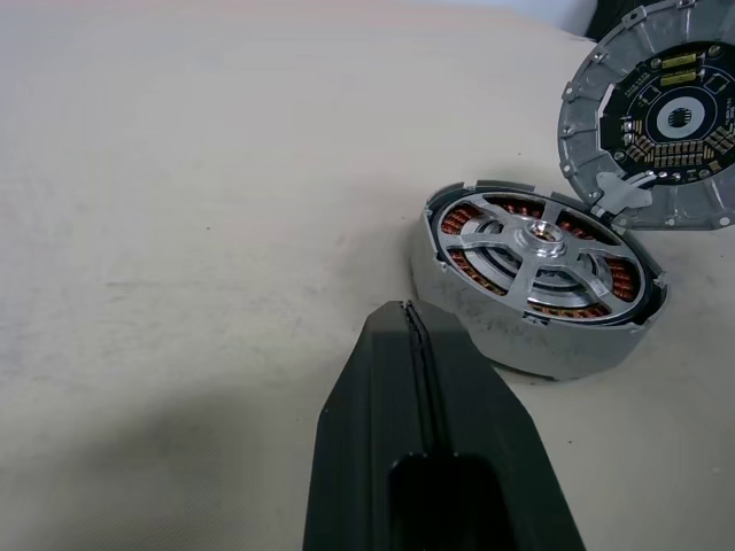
- If I'm looking through this camera, how far away is the motor housing @ (541, 301) (millimeters)?
- Measured from the camera, the motor housing @ (541, 301) is 152 mm away.
- I want to know how far the motor housing @ (541, 301) is from the spoked rotor @ (541, 247). Use millimeters.
- Straight-line distance, the motor housing @ (541, 301) to the spoked rotor @ (541, 247): 27 mm.
- How far is the spot at (165, 401) from me, looking through this camera (millimeters)?
- Seen from the camera, the spot at (165, 401) lies at a depth of 129 mm.
- How far is the lid @ (660, 132) to the spot at (165, 401) (millimeters)?
- Measured in 3D, the distance from the lid @ (660, 132) to the spot at (165, 401) is 195 mm.
- Checking: how far is the spot at (717, 119) from my camera right now (millimeters)?
- The distance between the camera and the spot at (717, 119) comes out to 157 mm.
- The spot at (62, 202) is how far from the camera (millimeters)?
- Relative to the camera, the spot at (62, 202) sits at a depth of 197 mm.
- Give the depth of the spoked rotor @ (541, 247) relative to the camera. Use millimeters.
- The range from the camera to the spoked rotor @ (541, 247) is 170 mm.
